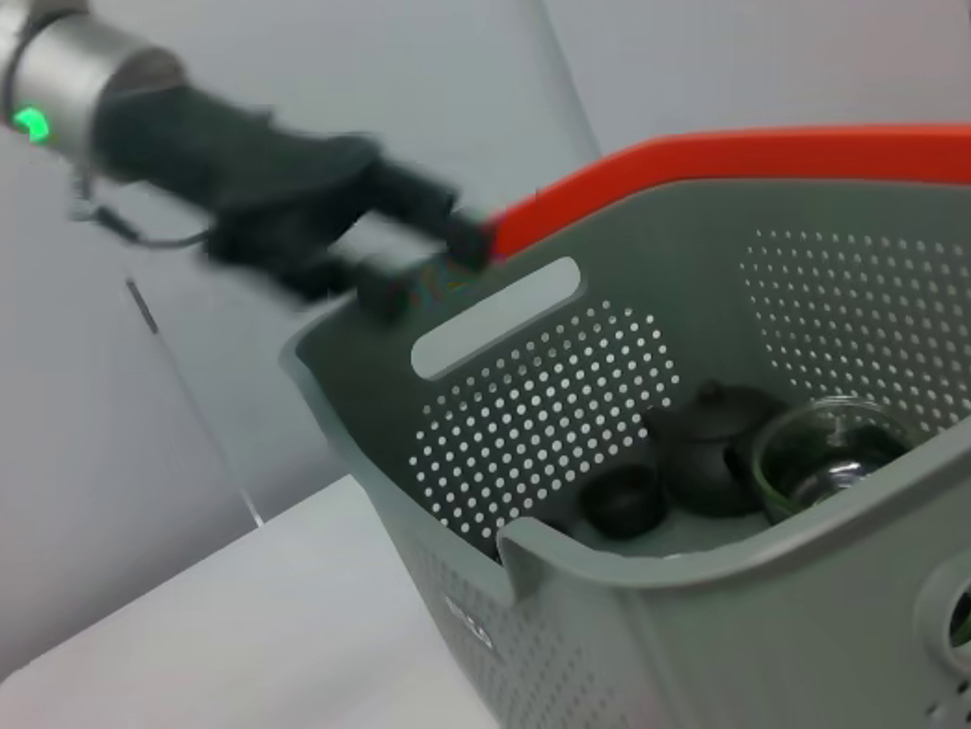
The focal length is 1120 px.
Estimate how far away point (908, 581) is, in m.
0.278
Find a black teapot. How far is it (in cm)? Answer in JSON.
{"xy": [704, 436], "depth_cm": 59.2}
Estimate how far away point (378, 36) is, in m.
0.822
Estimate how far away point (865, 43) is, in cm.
56.3
